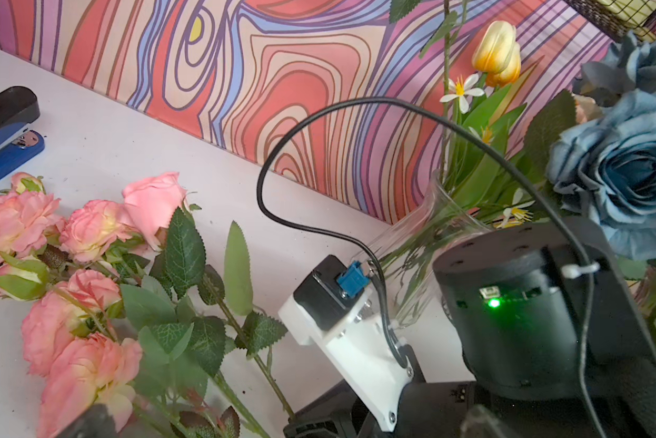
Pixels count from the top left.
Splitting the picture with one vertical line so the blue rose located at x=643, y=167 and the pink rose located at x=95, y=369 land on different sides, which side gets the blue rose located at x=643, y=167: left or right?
right

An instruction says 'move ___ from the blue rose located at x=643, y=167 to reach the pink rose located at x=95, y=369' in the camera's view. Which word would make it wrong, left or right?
right

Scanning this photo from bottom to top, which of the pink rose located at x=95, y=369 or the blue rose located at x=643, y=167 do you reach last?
the blue rose

